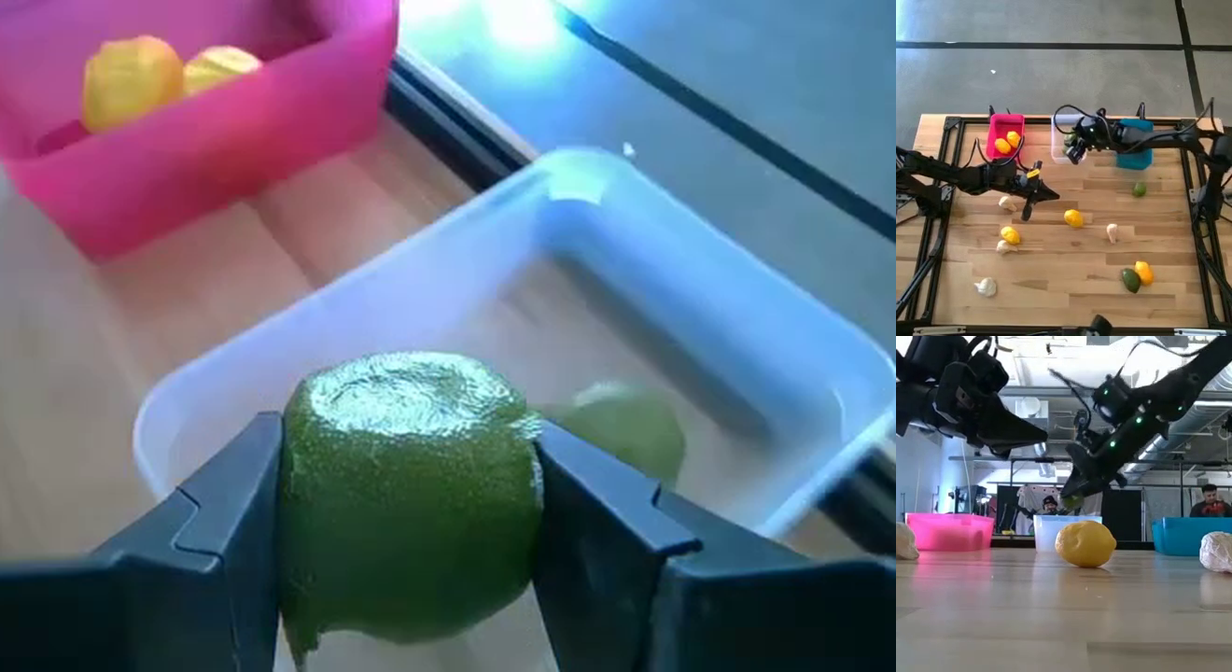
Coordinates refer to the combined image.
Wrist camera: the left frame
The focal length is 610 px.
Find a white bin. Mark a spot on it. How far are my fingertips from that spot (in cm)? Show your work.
Where the fingertips would meet: pixel (417, 442), depth ≈ 10.9 cm
White bin: pixel (721, 355), depth ≈ 21.1 cm
Ahead = object depth − fingertip depth = 21.1 − 10.9 = 10.2 cm
Right of the fingertips ≈ 11.6 cm
Down from the fingertips ≈ -1.2 cm
Straight-line distance = √(ahead² + right² + down²) = √(10.2² + 11.6² + (-1.2)²) = 15.5 cm
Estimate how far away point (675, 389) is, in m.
0.231
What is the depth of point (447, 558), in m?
0.088
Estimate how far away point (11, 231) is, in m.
0.295
